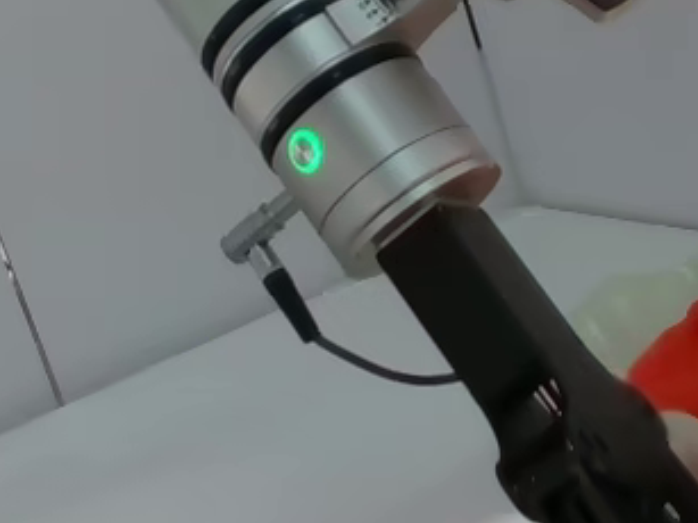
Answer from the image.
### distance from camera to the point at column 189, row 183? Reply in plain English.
The depth is 1.028 metres.

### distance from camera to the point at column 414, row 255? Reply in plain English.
The depth is 0.405 metres.

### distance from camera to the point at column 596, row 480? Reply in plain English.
The depth is 0.382 metres.

